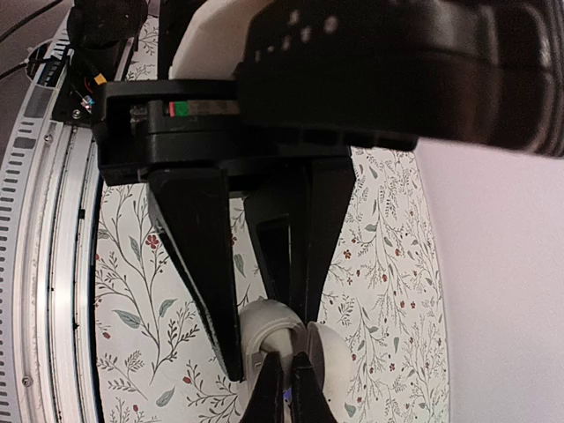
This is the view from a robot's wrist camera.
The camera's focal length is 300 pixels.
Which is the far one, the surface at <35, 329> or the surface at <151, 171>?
surface at <35, 329>

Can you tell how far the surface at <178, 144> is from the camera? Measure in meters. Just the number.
0.075

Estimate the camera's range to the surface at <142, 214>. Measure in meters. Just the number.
0.328

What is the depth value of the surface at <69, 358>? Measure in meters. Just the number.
0.230

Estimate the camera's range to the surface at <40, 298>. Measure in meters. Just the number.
0.232

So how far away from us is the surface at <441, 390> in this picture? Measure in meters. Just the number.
0.545

